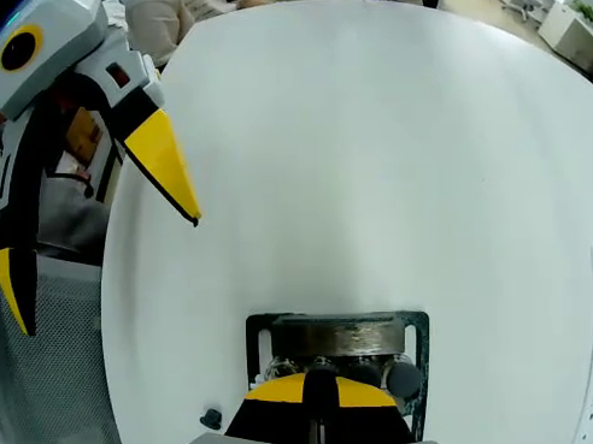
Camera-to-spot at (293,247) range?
Approximately 200mm.
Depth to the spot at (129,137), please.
The depth is 86mm.
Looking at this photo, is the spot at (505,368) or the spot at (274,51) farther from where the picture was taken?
The spot at (274,51) is further.
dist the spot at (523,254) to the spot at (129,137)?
About 296mm apart.
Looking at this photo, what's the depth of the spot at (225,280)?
Roughly 199mm.
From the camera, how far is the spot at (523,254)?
Roughly 167mm from the viewpoint.
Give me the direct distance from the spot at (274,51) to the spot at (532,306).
roughly 409mm
